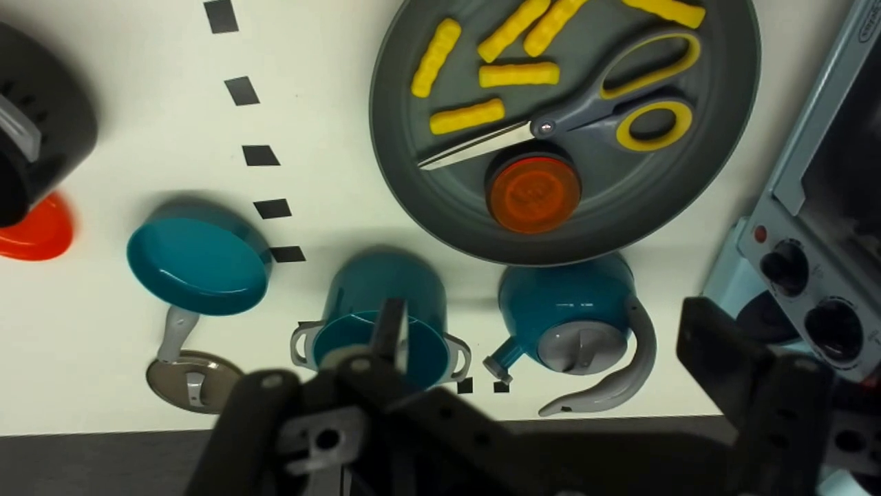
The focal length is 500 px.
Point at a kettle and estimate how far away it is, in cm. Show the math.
Pixel: (573, 311)
Edges: (499, 346), (652, 326)
Size in the image = √((652 − 499)² + (346 − 326)²) = 154 px
Physical size ≈ 12.5 cm
Depth = focal length × physical size / size in the image = 500 × 12.5 / 154 = 40.6 cm
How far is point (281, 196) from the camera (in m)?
0.414
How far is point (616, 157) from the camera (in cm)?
38.5
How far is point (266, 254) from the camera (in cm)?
44.2
